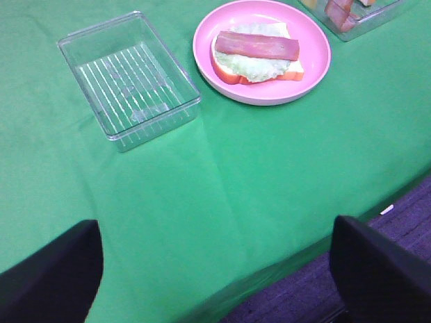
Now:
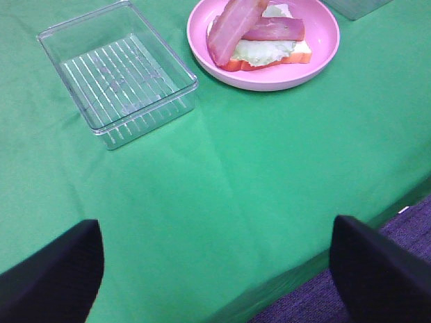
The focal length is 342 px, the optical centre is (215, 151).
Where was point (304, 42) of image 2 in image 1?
[298, 62]
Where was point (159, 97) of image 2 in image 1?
[166, 106]
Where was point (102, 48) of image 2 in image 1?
[115, 54]
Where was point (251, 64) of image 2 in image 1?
[249, 80]
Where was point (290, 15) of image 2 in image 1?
[287, 35]
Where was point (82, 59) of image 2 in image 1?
[96, 64]
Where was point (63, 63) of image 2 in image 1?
[79, 67]
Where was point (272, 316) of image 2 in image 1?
[257, 304]
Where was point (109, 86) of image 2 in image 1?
[120, 92]
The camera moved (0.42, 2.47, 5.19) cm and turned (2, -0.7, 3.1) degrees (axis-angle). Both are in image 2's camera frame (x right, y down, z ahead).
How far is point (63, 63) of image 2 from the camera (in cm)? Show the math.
Same point in image 1: (79, 67)
Lens distortion: small
With the camera's turn undone = (79, 67) rotated by (-2, 0.7, -3.1) degrees = (81, 87)
Disparity in y = 87 - 63 = 24 px
Pixels from centre = 87 - 151 = -64 px
Depth = (focal length · move down - pixels from centre · move ahead) / disparity = (342 · 2.47 - (-64) · 5.19) / 24 = (844.74 - (-332.16)) / 24 = 1176.9 / 24 = 49.0 cm
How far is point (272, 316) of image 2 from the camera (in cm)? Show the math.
Same point in image 1: (257, 304)
Lens distortion: small
With the camera's turn undone = (257, 304) rotated by (-2, 0.7, -3.1) degrees = (271, 316)
Disparity in x = 271 - 272 = -1 px, too small to triangulate
Depth by eye ≈ 101.7 cm
